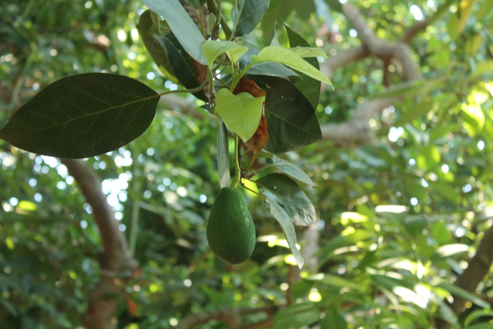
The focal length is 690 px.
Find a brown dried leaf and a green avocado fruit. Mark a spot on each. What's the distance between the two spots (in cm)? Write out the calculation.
Brown dried leaf: at (262, 123), depth ≈ 79.6 cm
Green avocado fruit: at (230, 226), depth ≈ 77.9 cm
Offset in the image plane ≈ 12.4 cm
Depth offset = 79.6 − 77.9 = 1.7 cm
Distance = √(offset in the image plane² + depth offset²) = √(12.4² + 1.7²) = 12.5 cm
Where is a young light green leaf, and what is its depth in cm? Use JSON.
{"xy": [291, 61], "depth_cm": 73.0}
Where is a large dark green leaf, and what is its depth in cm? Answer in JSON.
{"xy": [307, 80], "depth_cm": 88.9}
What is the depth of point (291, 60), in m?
0.73
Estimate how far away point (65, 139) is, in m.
0.80
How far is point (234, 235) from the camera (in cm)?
77.6
